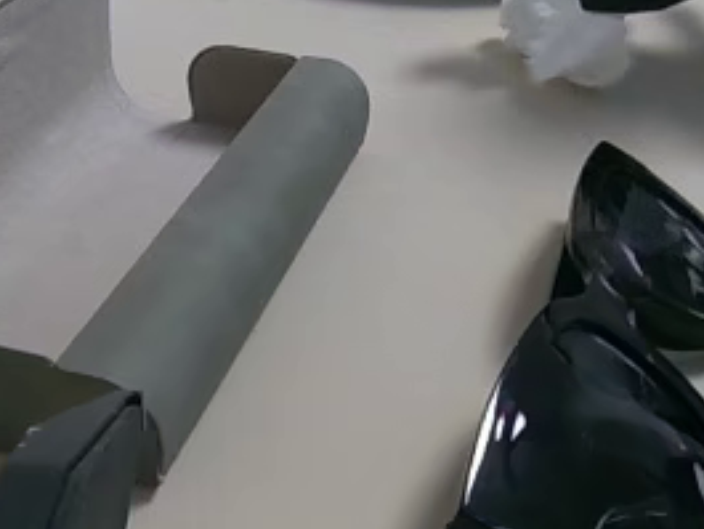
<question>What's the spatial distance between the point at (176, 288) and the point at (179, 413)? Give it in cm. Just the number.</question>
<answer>3.0</answer>
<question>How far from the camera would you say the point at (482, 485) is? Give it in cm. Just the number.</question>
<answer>19.4</answer>
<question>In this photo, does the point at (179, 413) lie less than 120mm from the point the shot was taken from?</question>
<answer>No</answer>
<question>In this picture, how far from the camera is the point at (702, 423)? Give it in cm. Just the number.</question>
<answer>22.3</answer>
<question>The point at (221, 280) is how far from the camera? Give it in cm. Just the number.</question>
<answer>24.2</answer>
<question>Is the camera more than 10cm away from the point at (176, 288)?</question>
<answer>Yes</answer>
